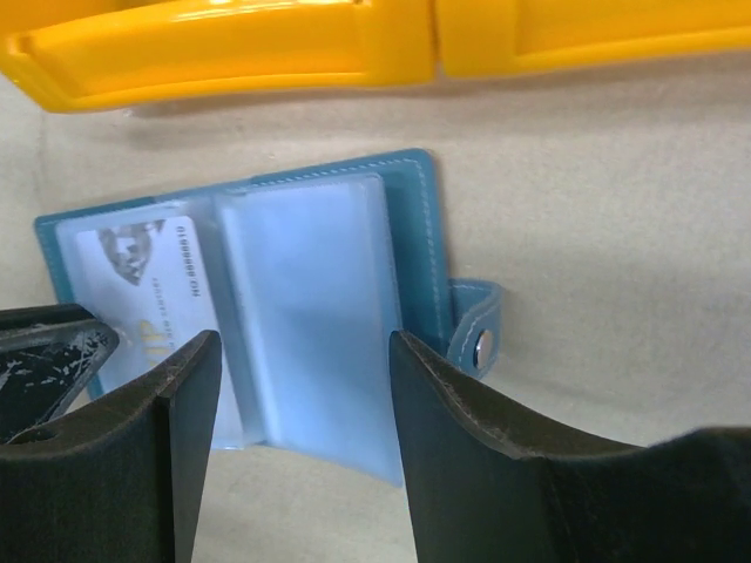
**Question:** To slide the orange three-compartment bin at pixel column 90, row 53 toward the centre of the photo, which side of it should I push, right or left?
**Answer:** Left.

**Question:** Compared with the spot now at the image centre, does the orange three-compartment bin at pixel column 90, row 53 slip out of the picture earlier or later when the camera turns left?
**Answer:** Later.

